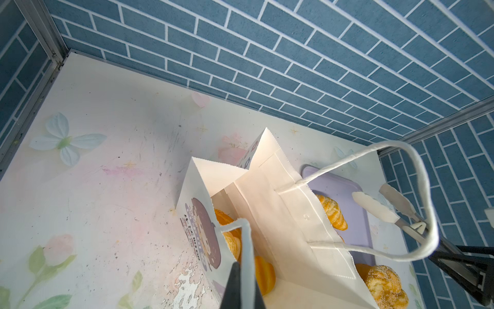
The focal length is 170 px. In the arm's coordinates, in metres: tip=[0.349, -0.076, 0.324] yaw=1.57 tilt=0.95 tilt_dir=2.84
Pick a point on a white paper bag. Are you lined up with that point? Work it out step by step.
White paper bag: pixel (283, 214)
Spot straight below the gripper: (179, 255)
Error right in the picture: about 0.119 m
Error up in the picture: about 0.053 m
Picture right, in the arm's axes = (cos(yaw), sin(yaw)) = (cos(1.57), sin(1.57)) = (0.001, 1.000)
Picture up, in the arm's axes = (-sin(yaw), cos(yaw)) = (-1.000, 0.001)
Move = error right * picture right + error up * picture up = 0.119 * (0.001, 1.000) + 0.053 * (-1.000, 0.001) = (-0.053, 0.119) m
Goal = tip + move = (0.349, -0.076) + (-0.053, 0.119) = (0.296, 0.043) m
Length of the move = sqrt((-0.053)^2 + 0.119^2) = 0.130 m
Lined up (within 0.02 m)? 0.130 >= 0.02, so no
